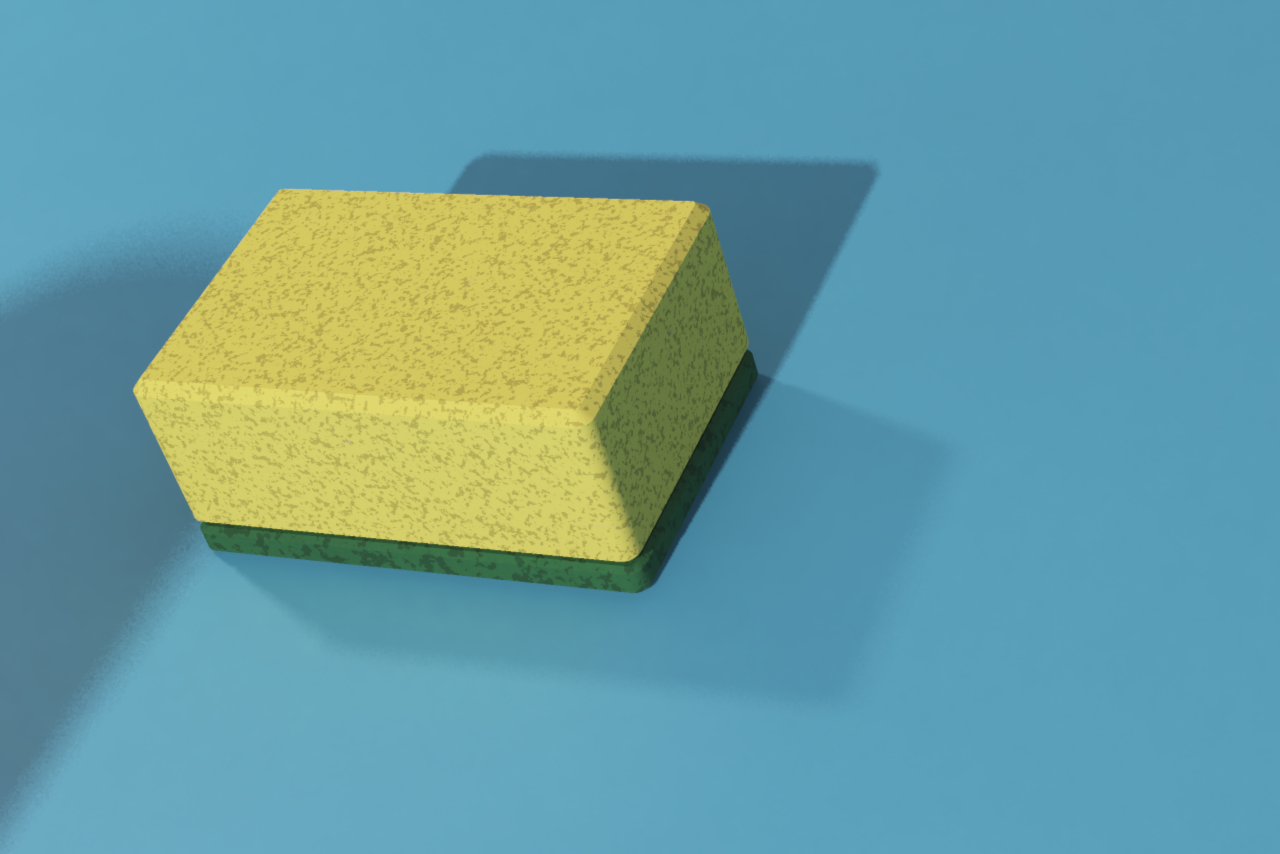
Based on this photo, what's the distance between the sponge near 456,384 and the surface at 832,301? Use mm.
Around 85 mm.

Any idea how far the surface at 138,3 is from the surface at 297,703? Use mm.
Around 249 mm.

Tell me how far it is between the surface at 519,217 and the surface at 366,382. Use mm.
Around 44 mm.

how far away is the sponge near 456,384 from the camera in this shot
Use mm.
Around 418 mm.

I want to know how far the surface at 832,301 is from the camera. Use mm.
Around 473 mm.

depth from camera for the surface at 797,619
Use mm.
Around 415 mm.

If I drew a straight line from the surface at 797,619 to the surface at 993,668, how long would it be? Use mm.
Around 34 mm.

